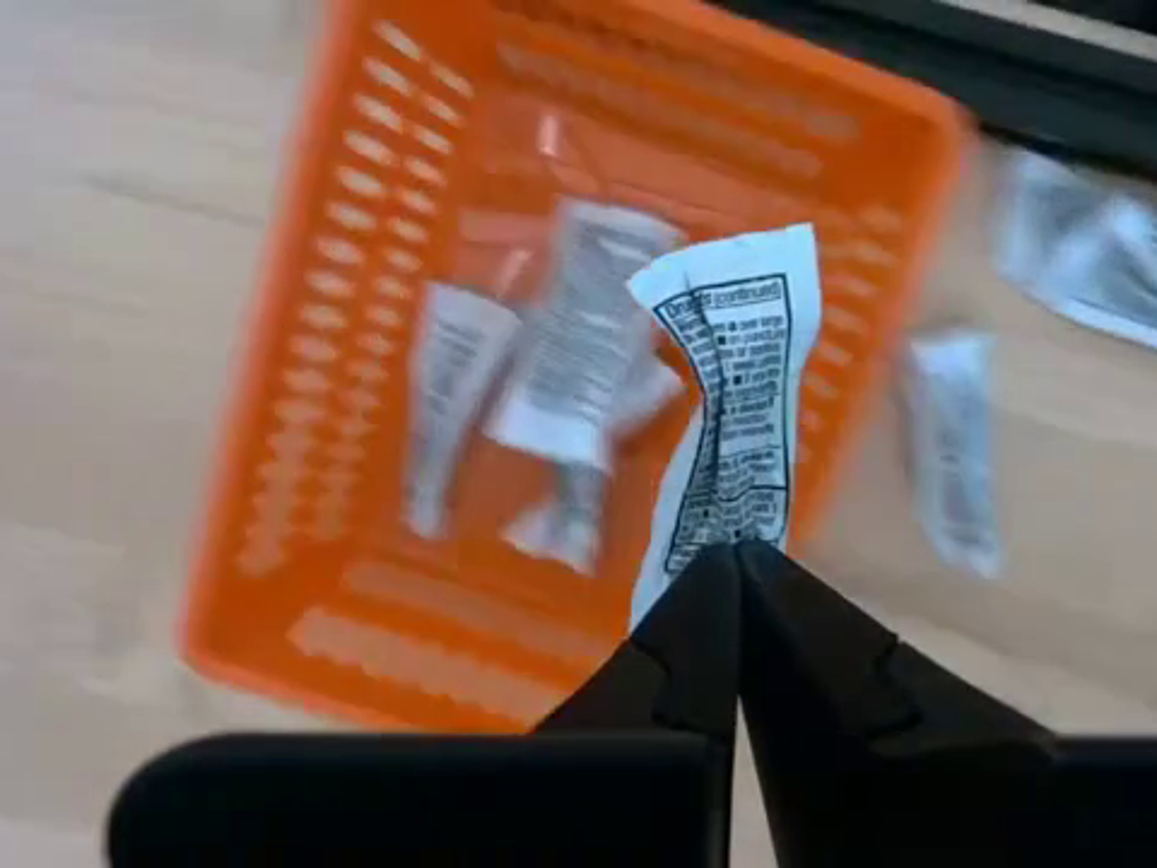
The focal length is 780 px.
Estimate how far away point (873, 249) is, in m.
0.151
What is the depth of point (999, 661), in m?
0.211
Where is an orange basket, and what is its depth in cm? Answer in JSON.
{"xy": [497, 107], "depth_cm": 18.0}
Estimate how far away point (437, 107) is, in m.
0.169
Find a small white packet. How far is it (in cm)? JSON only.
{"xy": [948, 358], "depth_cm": 18.5}
